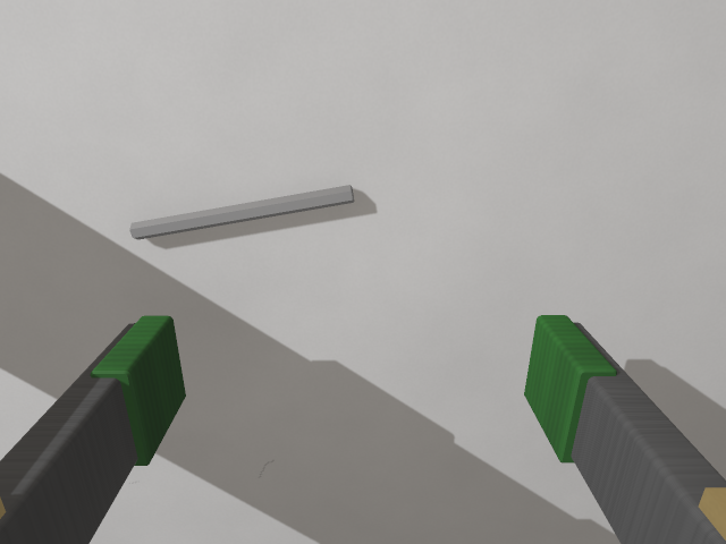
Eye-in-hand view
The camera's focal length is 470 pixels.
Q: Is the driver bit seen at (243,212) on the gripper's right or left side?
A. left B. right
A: A
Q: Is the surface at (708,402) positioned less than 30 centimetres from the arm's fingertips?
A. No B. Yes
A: B
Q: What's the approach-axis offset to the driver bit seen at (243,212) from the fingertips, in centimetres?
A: 2.1 centimetres
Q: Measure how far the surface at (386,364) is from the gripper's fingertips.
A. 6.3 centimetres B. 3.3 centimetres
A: B
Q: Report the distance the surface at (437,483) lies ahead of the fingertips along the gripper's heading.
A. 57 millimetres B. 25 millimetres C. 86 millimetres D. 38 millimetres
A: B
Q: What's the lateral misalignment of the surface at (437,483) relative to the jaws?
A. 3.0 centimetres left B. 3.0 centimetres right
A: B
